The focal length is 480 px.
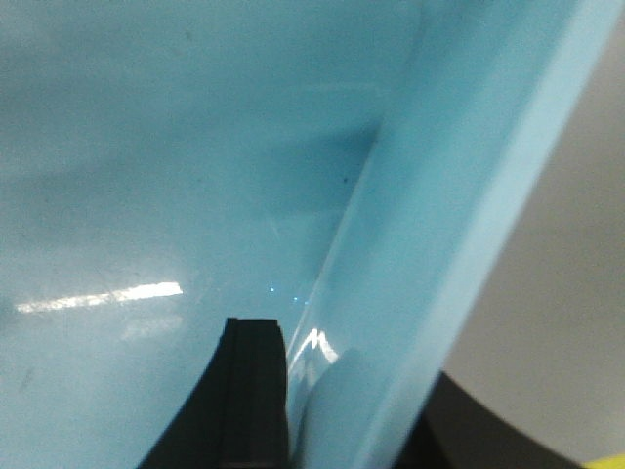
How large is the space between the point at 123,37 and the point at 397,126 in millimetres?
82

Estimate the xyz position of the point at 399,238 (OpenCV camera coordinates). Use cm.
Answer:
(2.1, 0.5, 11.3)

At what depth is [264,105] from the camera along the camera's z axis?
14.7 cm

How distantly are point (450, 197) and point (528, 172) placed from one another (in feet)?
0.23

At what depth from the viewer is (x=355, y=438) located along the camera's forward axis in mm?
77

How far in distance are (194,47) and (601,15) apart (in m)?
0.10

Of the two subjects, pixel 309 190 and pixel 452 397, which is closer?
pixel 452 397

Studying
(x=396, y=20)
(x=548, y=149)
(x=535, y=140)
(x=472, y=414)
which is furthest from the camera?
(x=548, y=149)

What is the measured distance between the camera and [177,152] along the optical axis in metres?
0.15

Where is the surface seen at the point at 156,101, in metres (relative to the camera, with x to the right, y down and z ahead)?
(-0.046, -0.035, 0.143)

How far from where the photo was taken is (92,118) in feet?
0.47

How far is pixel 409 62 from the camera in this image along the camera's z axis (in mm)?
148

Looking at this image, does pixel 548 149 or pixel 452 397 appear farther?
pixel 548 149

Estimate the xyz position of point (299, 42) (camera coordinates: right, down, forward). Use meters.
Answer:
(-0.004, -0.052, 0.142)

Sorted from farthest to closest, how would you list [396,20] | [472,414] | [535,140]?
[396,20] > [535,140] > [472,414]

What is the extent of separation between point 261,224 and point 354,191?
0.03 m

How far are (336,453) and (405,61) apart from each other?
11.3 cm

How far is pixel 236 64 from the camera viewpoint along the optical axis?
0.466 feet

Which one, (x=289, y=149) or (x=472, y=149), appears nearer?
(x=472, y=149)

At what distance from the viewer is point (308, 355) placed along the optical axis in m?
0.16

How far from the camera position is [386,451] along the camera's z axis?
0.07m

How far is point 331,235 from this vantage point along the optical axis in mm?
166
